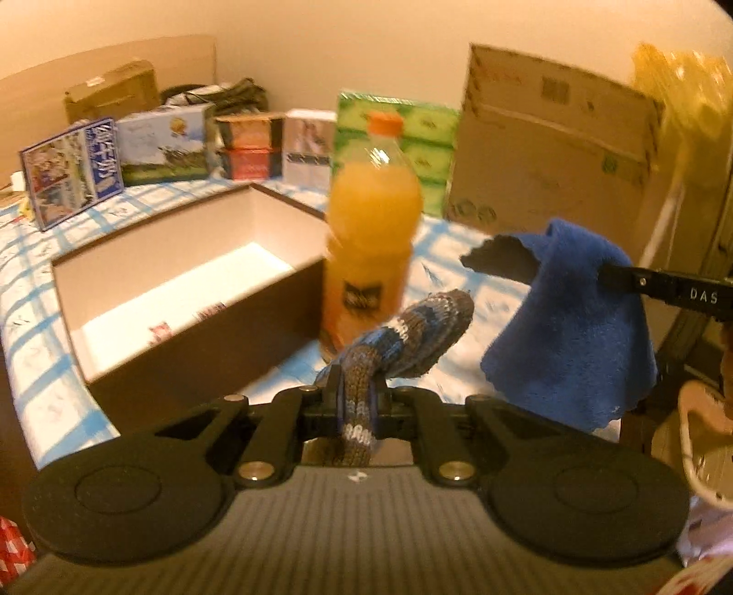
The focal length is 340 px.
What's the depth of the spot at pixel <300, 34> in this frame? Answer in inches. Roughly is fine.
Roughly 47 in from the viewpoint.
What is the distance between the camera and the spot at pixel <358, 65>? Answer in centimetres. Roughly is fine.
Approximately 116 cm.
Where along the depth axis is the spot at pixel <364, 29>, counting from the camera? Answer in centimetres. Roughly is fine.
Somewhere near 106 cm.
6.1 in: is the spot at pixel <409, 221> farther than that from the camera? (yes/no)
yes
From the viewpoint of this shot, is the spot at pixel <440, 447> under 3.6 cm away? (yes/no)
no
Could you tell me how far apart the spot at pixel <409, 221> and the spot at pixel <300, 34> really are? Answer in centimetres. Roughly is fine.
It comes to 144 cm.
